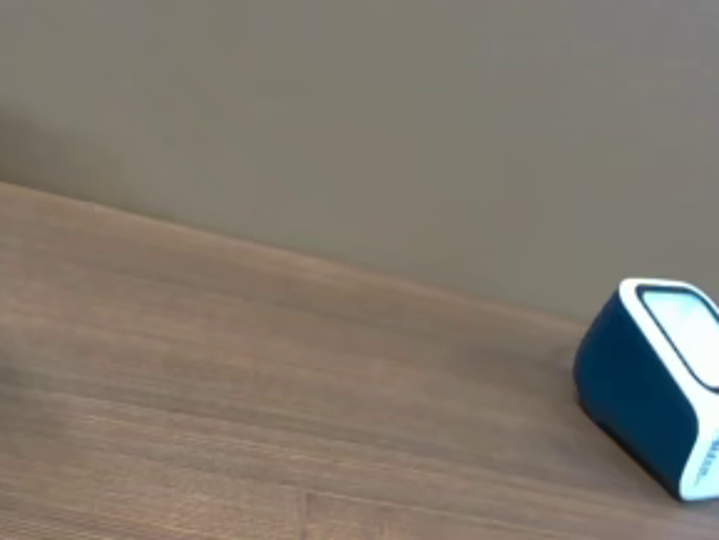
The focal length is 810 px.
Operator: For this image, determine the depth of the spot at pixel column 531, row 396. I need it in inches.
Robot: 21.7 in
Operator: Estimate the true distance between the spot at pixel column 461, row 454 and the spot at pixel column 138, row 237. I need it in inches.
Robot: 10.8 in
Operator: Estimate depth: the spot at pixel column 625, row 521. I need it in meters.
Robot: 0.455 m
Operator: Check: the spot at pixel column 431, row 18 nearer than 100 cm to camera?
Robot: yes
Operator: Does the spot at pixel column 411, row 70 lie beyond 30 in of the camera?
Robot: no
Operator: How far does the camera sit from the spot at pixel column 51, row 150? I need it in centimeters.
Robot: 58.6 cm
